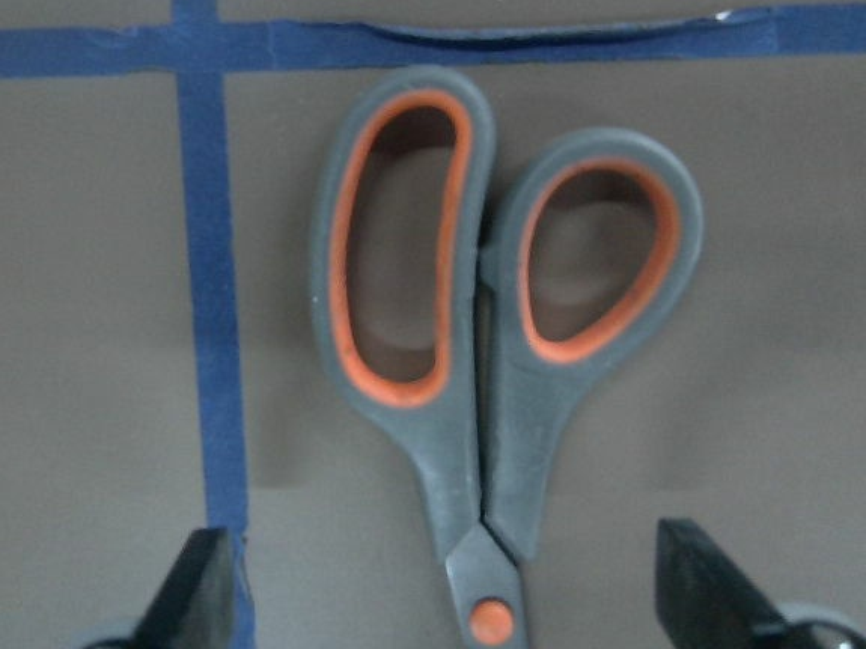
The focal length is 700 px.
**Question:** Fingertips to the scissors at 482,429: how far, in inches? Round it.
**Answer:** 1

